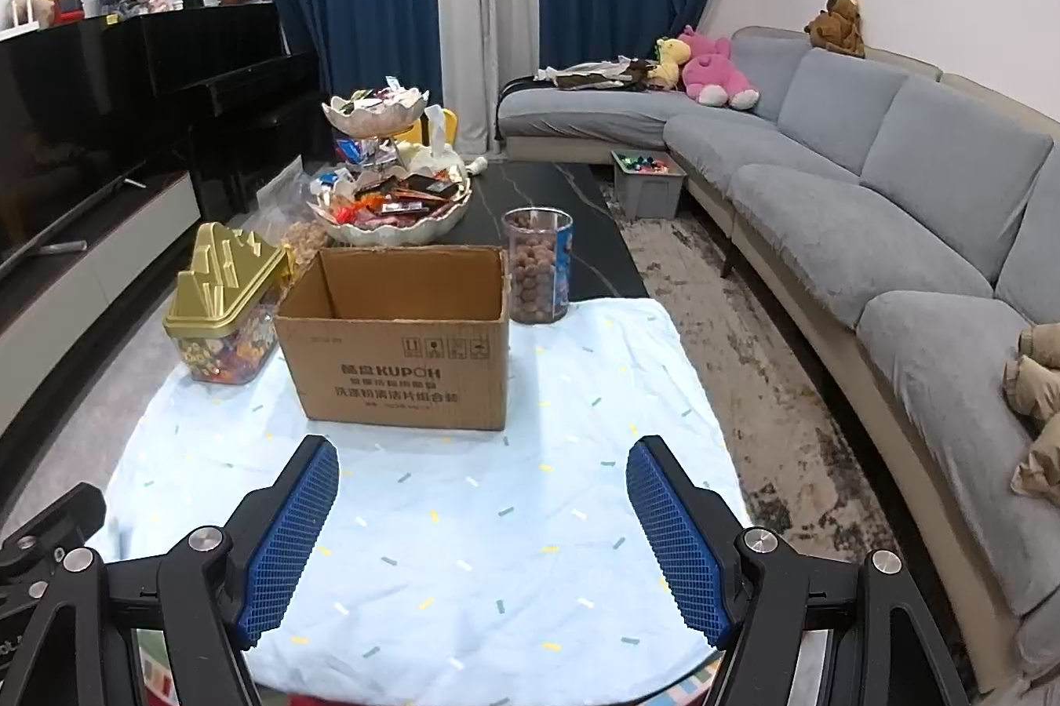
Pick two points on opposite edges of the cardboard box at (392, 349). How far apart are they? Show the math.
Physical size ~ 20.3 cm
Opposite edges: (392, 249), (392, 424)
Size in pixels = 424 - 249 = 175 px
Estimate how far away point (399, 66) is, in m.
2.499
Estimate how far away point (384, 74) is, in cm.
252.1
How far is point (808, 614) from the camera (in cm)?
6.3
